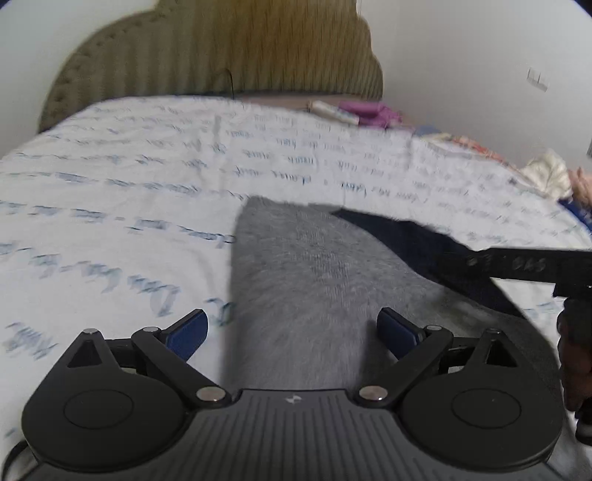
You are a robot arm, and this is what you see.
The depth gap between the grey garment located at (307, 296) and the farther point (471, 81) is 1.210 meters.
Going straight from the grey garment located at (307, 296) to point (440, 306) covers 0.083 meters.
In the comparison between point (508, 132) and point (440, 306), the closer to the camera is point (440, 306).
